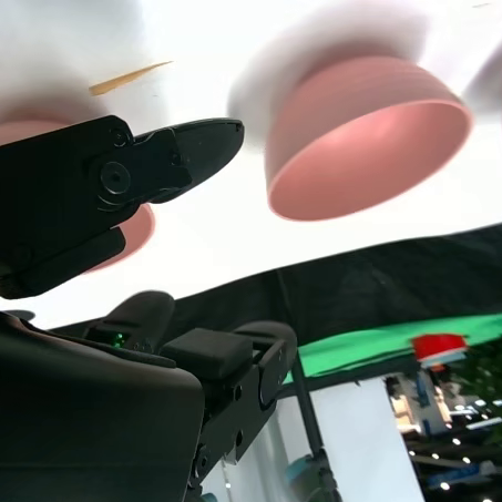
1. If the gripper fingers can only open to 20cm, is the bowl at (371, 124) too wide to fit between them?
A. No
B. Yes
A.
2. To reach where the green cloth at (351, 349) sits, must the bowl at (371, 124) move closer to the camera or farther from the camera?
A. farther
B. closer
A.
3. In the image, going from the green cloth at (351, 349) to the bowl at (371, 124), is the direction up or down?
A. down
B. up
B.
